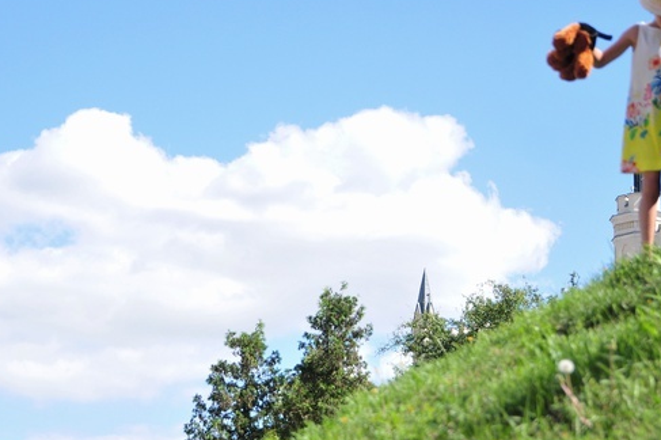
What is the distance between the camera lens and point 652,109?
29.4 feet

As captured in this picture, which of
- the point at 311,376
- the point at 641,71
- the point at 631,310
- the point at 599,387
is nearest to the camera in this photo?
the point at 599,387

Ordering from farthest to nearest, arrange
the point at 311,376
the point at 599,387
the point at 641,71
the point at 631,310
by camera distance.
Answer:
the point at 311,376, the point at 641,71, the point at 631,310, the point at 599,387

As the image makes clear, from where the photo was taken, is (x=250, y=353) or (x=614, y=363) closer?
(x=614, y=363)

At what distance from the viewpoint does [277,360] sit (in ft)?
161

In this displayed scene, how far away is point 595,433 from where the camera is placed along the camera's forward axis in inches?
231

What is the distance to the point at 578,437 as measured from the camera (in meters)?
5.81

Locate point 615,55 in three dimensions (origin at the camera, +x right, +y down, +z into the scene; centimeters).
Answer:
(250, -144, 942)

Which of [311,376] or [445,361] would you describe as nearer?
[445,361]

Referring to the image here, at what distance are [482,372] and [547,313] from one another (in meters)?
1.17

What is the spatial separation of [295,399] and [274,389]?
1.86 metres

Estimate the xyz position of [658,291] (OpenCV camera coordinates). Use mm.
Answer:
(2372, 518, 7720)

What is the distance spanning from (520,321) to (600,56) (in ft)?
8.53

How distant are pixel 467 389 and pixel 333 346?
41.6 meters

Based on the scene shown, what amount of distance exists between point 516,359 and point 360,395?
4.89ft

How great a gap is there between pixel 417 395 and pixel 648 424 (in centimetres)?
209

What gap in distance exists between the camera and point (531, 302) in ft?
183

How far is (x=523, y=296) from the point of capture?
55348 millimetres

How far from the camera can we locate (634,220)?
7716 cm

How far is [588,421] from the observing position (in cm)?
592

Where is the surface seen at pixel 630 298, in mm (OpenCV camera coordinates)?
(2185, 572, 7775)

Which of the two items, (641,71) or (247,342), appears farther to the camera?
(247,342)

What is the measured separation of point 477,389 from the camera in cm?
703
